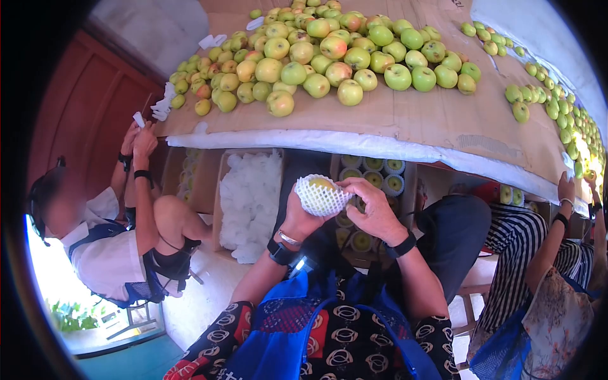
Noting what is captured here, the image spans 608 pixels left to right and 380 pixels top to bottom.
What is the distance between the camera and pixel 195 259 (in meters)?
0.886

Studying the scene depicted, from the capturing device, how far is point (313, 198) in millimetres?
333

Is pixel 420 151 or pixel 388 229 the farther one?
pixel 420 151

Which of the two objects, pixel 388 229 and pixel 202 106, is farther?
pixel 202 106

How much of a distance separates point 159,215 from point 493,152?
0.923 metres

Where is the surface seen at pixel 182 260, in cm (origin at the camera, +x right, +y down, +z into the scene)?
(-55.9, 25.7, 59.9)

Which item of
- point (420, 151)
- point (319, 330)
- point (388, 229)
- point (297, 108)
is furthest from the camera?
point (297, 108)

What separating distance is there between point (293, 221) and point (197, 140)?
0.433 m

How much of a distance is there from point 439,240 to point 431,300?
0.395 ft

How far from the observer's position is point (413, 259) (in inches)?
11.87

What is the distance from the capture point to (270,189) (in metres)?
0.669

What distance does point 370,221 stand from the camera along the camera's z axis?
319 mm

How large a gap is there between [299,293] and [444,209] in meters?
0.329

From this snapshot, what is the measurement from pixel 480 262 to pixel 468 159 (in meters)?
0.636

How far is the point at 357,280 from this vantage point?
0.342 m

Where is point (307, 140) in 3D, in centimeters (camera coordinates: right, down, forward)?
(-3.3, -12.8, 43.1)

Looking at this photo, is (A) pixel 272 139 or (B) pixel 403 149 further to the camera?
(A) pixel 272 139

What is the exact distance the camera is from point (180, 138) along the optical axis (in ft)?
1.713

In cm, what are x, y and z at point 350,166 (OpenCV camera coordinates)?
(10.2, -11.1, 71.4)

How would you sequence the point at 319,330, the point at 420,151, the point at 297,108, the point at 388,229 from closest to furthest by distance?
the point at 319,330 < the point at 388,229 < the point at 420,151 < the point at 297,108

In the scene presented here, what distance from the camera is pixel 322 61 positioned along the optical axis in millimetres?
397

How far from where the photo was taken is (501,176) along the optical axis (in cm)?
32.7

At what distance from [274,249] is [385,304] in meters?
0.214
